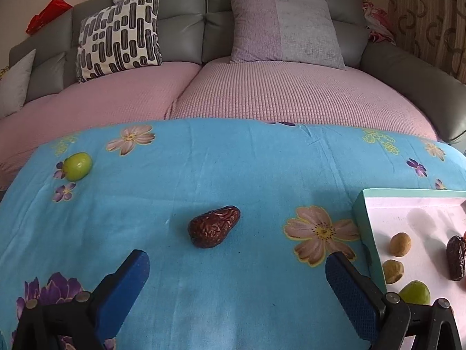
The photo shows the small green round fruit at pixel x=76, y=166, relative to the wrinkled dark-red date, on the left.
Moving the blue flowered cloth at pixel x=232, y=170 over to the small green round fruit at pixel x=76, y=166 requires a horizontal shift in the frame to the left.
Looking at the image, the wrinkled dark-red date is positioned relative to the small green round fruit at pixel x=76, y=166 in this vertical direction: down.
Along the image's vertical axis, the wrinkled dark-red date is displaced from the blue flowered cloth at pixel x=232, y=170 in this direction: down.
